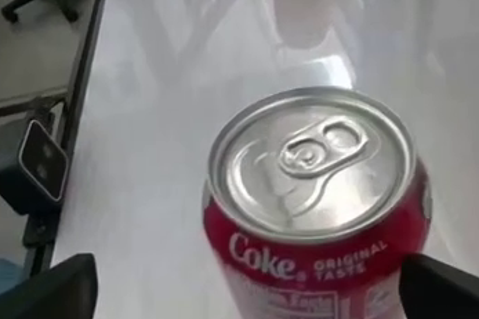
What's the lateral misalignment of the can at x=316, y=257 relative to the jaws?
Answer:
right: 0.014 meters
